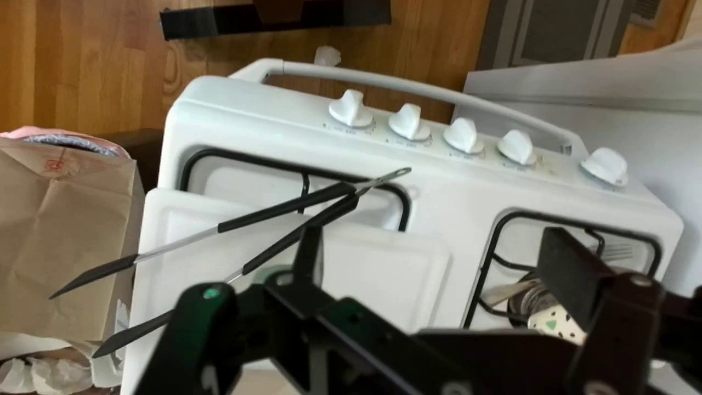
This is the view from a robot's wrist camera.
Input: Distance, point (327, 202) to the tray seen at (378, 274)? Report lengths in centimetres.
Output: About 8.8 cm.
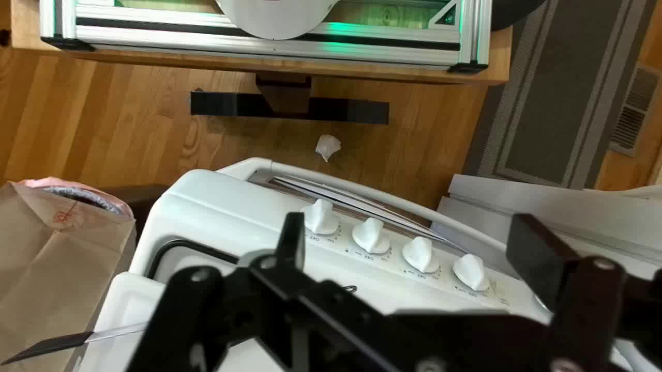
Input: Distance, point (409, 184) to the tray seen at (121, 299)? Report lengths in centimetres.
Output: About 113.4 cm.
